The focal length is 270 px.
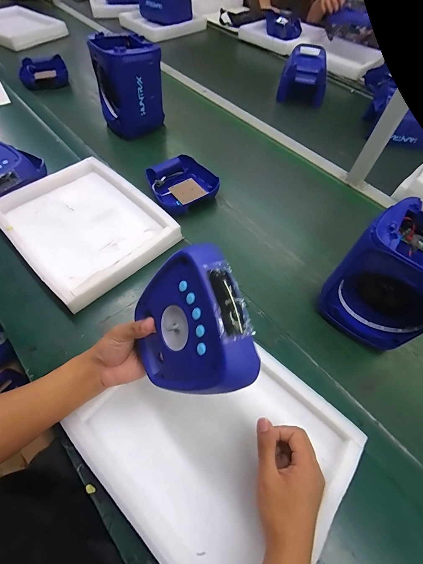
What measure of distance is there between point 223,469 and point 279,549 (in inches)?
5.16

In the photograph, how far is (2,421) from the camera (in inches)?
13.53

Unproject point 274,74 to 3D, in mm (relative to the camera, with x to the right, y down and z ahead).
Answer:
(336, -1104, 1449)

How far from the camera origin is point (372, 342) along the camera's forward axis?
0.514 meters

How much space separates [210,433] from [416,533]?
12.25 inches

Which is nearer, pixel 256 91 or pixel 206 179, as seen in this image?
pixel 206 179

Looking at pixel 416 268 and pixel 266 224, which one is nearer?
pixel 416 268

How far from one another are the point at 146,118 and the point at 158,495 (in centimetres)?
94.4

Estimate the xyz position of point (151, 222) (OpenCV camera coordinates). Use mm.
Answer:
(-142, -141, 644)

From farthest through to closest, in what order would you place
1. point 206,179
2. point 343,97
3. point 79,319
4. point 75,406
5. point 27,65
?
1. point 343,97
2. point 27,65
3. point 206,179
4. point 79,319
5. point 75,406

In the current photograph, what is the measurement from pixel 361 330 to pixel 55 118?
1.096 metres

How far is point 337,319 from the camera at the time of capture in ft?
1.731

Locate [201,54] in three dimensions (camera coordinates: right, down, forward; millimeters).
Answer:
(-55, -1270, 1519)

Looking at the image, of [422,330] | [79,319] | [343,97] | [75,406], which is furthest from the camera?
[343,97]

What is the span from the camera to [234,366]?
260 mm

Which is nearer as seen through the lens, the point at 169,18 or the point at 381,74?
the point at 381,74

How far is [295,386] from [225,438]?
0.469 feet

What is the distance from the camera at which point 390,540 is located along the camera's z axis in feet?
1.216

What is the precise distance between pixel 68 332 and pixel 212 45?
1.736m

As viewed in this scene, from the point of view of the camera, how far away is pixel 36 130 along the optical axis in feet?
2.844

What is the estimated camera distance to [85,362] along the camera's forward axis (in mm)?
388

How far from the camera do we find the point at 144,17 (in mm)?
1425

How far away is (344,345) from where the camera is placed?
1.776ft
